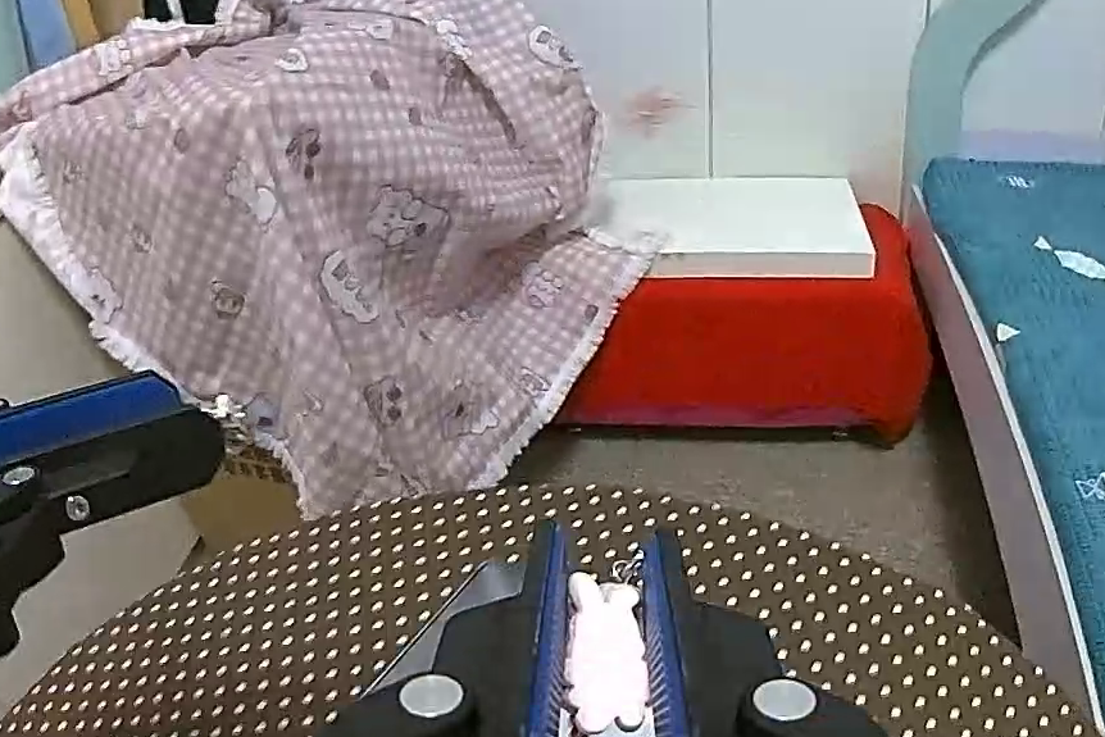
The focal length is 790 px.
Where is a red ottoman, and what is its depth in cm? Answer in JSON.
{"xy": [690, 351], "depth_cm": 128.3}
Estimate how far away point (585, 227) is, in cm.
130.2
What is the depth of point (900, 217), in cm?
145.4
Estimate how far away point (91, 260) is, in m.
0.855
